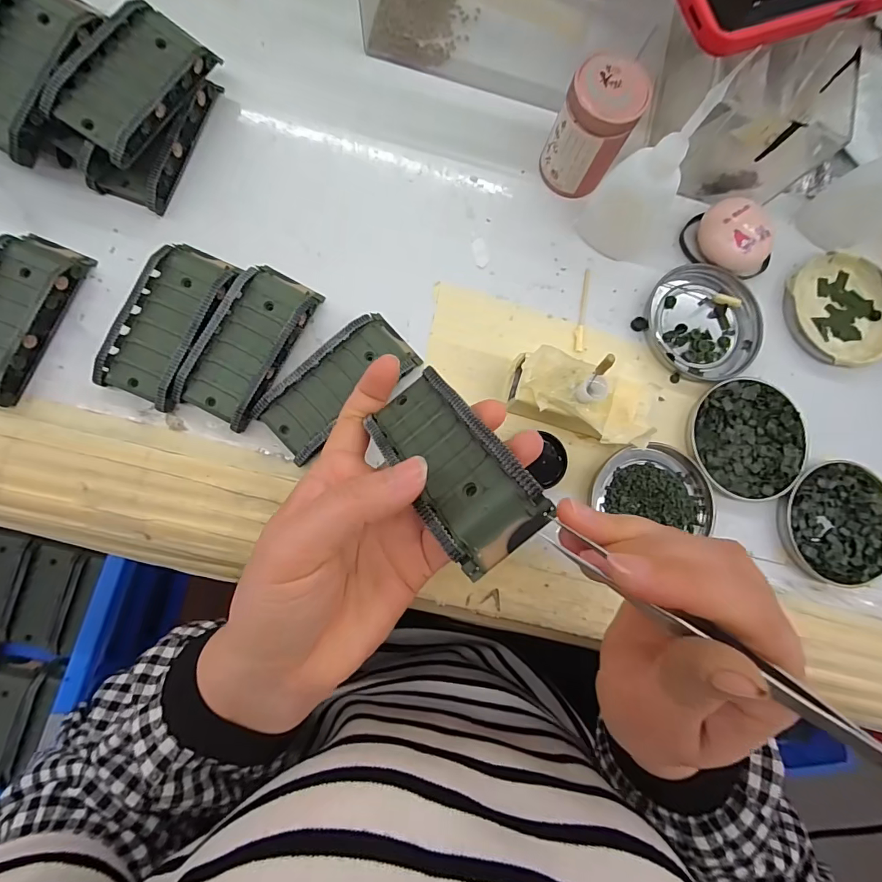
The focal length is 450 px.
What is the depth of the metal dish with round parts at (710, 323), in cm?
30.1
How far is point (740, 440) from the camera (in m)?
0.287
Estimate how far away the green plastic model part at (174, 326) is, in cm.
26.4
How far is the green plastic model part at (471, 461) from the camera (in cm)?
19.4
